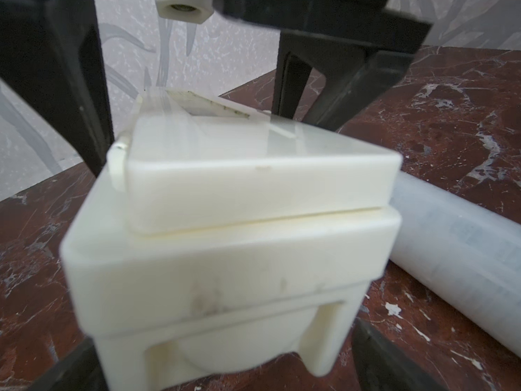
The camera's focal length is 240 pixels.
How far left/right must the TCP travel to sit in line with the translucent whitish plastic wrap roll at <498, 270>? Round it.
About 15 cm right.
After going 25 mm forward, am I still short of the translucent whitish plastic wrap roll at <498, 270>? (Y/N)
Y
